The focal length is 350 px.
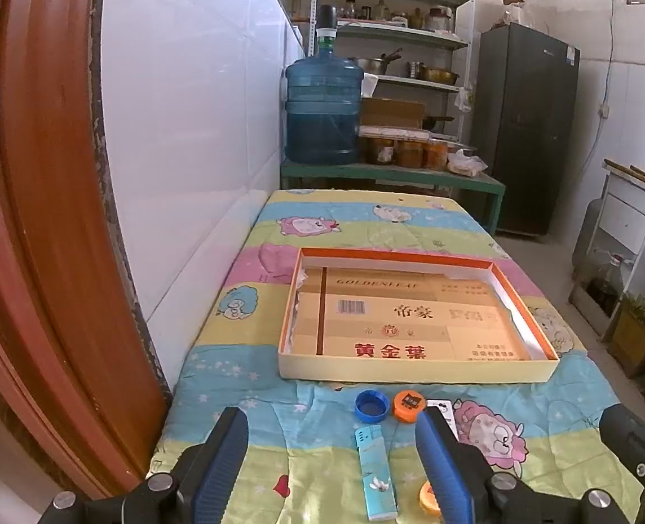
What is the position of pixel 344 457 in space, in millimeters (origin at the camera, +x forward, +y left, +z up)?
(241, -17, -153)

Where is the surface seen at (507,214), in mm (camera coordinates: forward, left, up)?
(2110, -1240, 364)

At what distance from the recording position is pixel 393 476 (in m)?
0.226

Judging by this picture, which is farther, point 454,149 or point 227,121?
point 454,149

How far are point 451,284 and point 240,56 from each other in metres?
0.517

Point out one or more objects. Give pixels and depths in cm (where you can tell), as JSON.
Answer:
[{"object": "shallow cardboard tray", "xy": [422, 375], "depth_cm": 30.6}, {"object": "orange cap", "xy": [407, 403], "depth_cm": 28.0}, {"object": "blue water jug", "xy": [322, 110]}, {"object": "white tiled wall", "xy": [190, 155], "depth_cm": 35.9}, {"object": "blue cap", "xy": [371, 404], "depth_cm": 29.3}, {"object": "light-blue lighter", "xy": [375, 480], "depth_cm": 21.4}]

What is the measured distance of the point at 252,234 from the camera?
2.078 ft

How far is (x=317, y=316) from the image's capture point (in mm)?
399

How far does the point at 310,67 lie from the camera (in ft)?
3.348

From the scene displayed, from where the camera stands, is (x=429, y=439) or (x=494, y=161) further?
(x=494, y=161)

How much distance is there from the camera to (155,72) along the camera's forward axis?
252 millimetres

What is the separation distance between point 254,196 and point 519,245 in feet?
6.381

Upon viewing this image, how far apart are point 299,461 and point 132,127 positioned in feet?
0.975

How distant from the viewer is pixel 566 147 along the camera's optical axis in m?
1.846

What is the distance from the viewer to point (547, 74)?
1621 millimetres

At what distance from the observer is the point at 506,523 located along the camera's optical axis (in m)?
0.050

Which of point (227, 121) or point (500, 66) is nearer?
point (227, 121)

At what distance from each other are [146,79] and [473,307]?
450 mm
